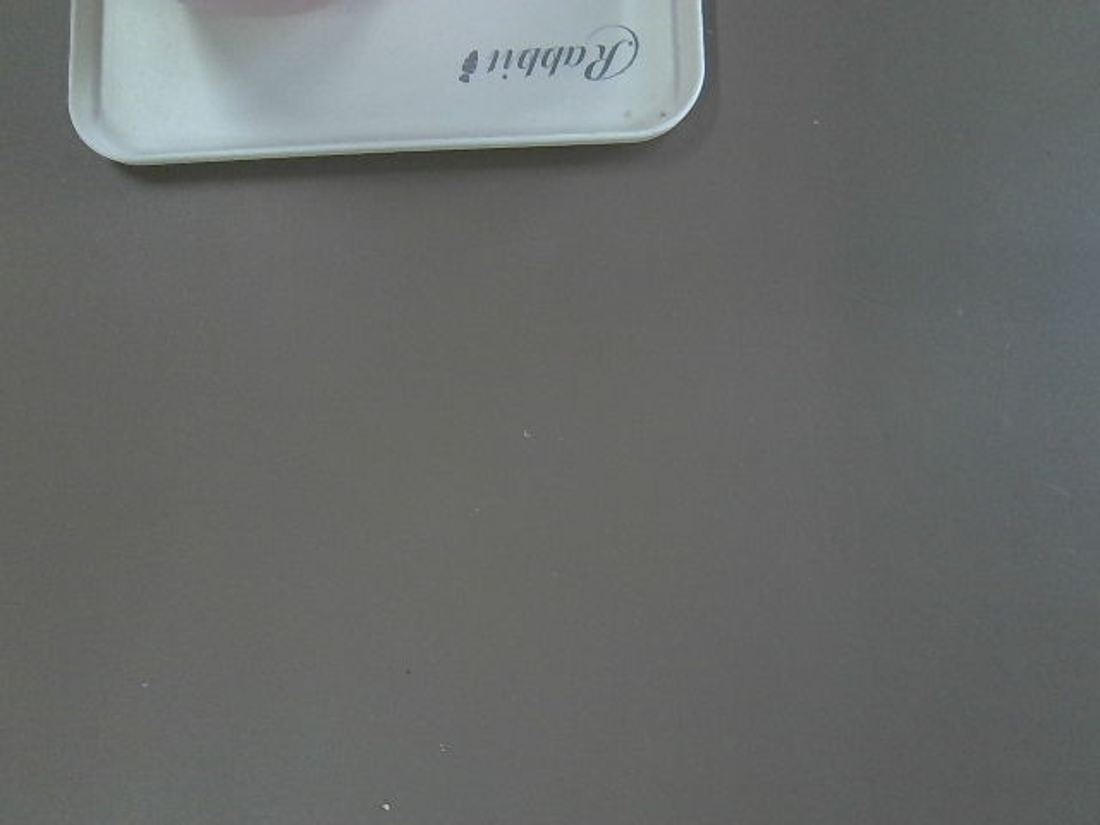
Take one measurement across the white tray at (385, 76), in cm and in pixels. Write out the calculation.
Physical size ≈ 31.1 cm
Edge pixels: (67, 82), (703, 82)
Size in the image = 703 − 67 = 636 px
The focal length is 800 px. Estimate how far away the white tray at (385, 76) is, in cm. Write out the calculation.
Distance = focal length × physical size / size in the image = 800 × 31.1 / 636 = 39.1 cm
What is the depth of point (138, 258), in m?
0.391
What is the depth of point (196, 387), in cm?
38.4
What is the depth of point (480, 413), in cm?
37.8
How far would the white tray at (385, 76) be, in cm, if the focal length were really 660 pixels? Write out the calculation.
Distance = focal length × physical size / size in the image = 660 × 31.1 / 636 = 32.3 cm
